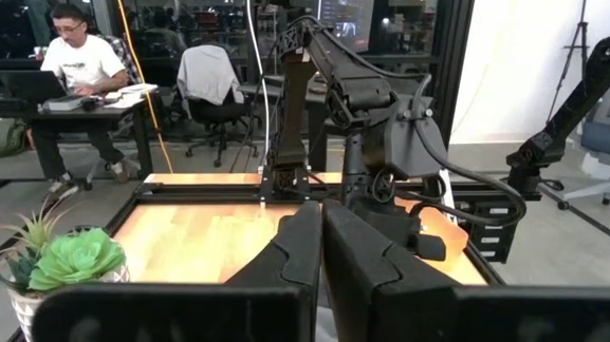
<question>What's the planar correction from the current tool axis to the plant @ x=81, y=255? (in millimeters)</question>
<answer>It's 273 millimeters left and 209 millimeters down.</answer>
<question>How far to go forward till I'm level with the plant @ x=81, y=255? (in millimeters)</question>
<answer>Looks like 260 millimeters.</answer>
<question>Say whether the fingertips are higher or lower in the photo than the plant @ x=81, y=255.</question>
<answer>The fingertips are higher in the photo.</answer>
